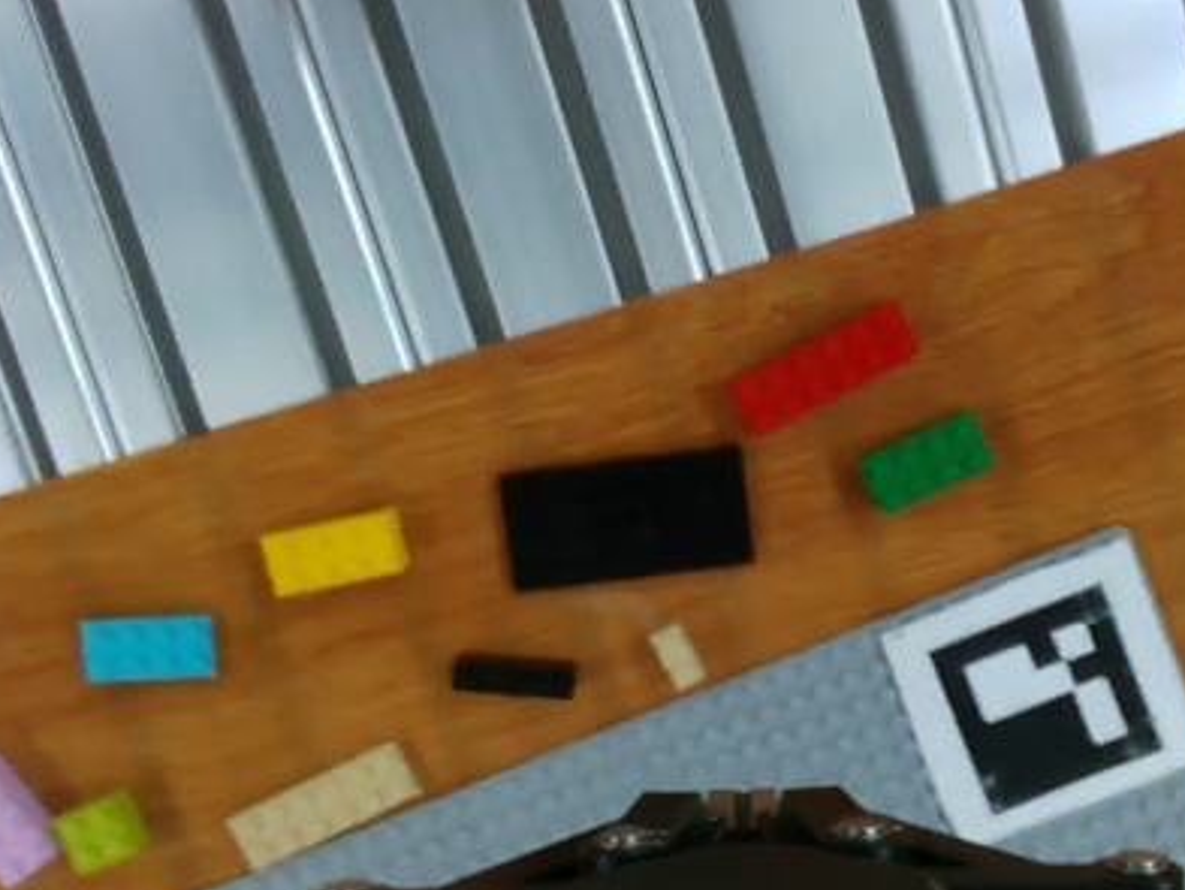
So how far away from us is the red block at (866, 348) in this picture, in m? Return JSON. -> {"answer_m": 0.346}
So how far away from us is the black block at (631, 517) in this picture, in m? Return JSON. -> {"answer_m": 0.355}
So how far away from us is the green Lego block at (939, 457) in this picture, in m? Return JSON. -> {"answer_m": 0.349}
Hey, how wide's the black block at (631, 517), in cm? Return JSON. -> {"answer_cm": 3.1}
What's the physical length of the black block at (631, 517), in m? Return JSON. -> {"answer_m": 0.062}
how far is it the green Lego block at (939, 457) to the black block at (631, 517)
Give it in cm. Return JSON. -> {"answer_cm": 8.1}
